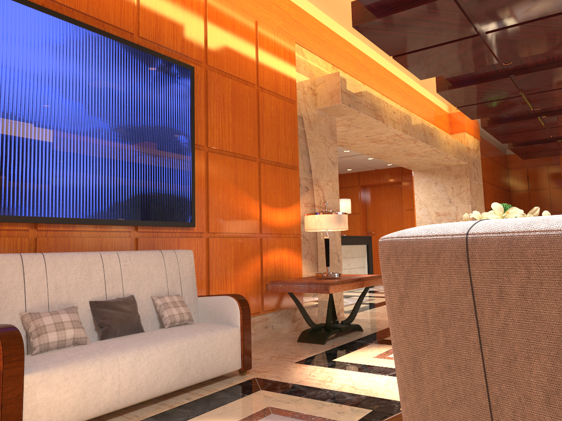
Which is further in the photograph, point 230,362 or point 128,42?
point 128,42

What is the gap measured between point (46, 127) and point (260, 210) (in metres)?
2.43

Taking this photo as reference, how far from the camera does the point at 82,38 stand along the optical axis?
11.4 ft

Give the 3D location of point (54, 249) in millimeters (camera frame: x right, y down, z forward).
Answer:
(-1505, 387, 3234)

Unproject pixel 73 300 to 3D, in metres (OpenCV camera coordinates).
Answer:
(-1.27, 0.67, 2.98)

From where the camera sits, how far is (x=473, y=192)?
11.4 meters

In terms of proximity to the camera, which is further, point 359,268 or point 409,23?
point 359,268

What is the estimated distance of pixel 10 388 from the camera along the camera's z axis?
7.32 feet

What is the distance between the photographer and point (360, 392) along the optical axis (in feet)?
10.2

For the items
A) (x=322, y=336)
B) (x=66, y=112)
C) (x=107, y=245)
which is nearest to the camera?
(x=66, y=112)

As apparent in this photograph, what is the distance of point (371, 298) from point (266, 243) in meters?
4.12

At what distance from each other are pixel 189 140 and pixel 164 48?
2.69ft

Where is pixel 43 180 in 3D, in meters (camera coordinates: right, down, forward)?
(-1.54, -0.07, 3.16)

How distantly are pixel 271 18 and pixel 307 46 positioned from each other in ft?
2.53

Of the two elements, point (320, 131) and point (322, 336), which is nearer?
point (322, 336)

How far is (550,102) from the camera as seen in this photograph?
830 cm

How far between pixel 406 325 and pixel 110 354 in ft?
7.47

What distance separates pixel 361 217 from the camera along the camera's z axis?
14085mm

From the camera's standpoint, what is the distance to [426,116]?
33.0 feet

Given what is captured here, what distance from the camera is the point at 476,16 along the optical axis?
507 cm

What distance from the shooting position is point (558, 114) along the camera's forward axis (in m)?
9.16

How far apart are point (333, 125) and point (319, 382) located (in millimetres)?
4079

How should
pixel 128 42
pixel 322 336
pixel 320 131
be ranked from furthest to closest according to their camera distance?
1. pixel 320 131
2. pixel 322 336
3. pixel 128 42
